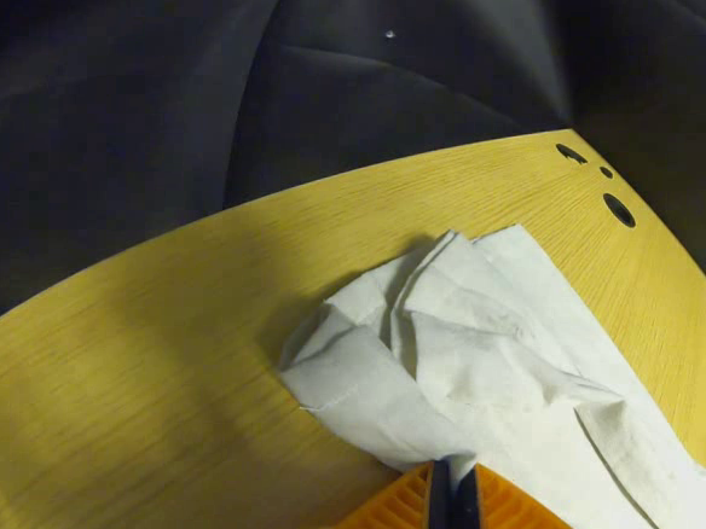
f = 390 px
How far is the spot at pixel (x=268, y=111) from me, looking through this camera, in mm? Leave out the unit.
505
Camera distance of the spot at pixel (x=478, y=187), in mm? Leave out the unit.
280
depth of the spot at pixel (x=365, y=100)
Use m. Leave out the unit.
0.550
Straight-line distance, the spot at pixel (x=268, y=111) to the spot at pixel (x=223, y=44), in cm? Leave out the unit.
15.0
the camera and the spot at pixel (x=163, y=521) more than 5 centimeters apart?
yes
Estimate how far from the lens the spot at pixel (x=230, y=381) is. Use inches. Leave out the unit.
5.1
